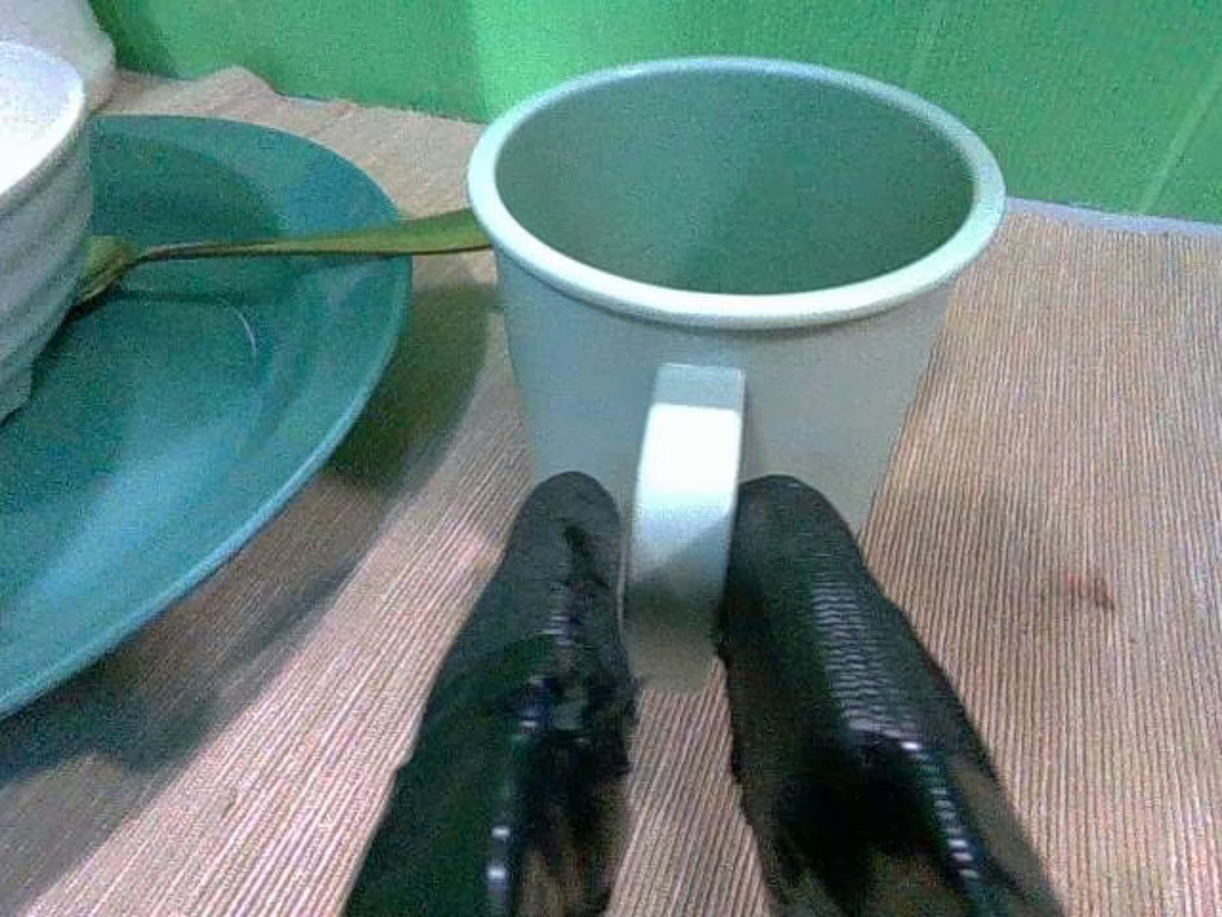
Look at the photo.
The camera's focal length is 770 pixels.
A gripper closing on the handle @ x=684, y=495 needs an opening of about 11 millimeters.
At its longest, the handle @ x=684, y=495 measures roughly 41 millimeters.
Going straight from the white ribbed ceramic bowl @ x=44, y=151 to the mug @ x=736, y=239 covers 140 millimeters.
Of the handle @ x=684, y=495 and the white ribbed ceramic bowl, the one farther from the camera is the white ribbed ceramic bowl.
